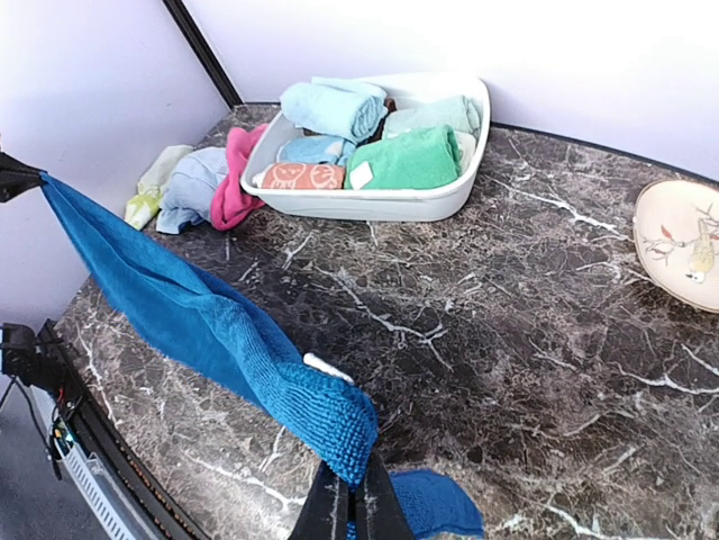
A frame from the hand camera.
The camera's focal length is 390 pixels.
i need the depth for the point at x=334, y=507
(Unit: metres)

0.07

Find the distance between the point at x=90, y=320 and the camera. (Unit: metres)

0.63

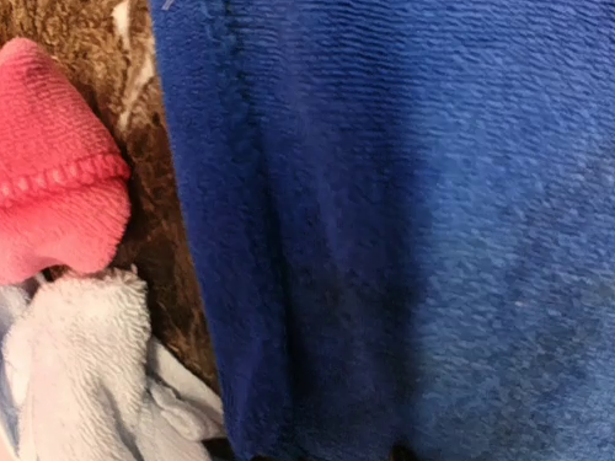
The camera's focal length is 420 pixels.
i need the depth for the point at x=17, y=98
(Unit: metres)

0.07

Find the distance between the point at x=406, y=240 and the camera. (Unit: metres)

0.07

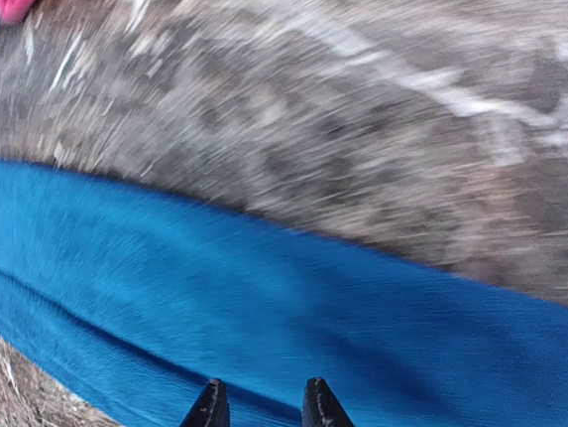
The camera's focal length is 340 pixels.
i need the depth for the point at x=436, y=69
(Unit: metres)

0.13

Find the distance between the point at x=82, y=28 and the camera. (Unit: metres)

0.18

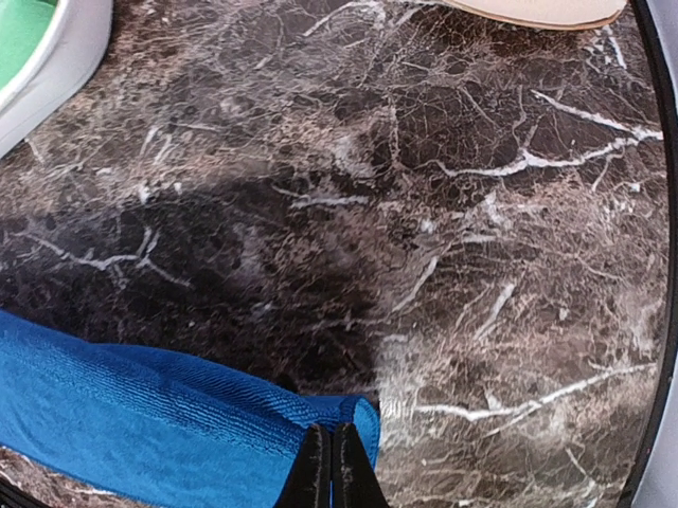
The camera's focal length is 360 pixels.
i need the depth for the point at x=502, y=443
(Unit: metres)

0.22

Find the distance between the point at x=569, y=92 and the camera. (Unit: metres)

0.19

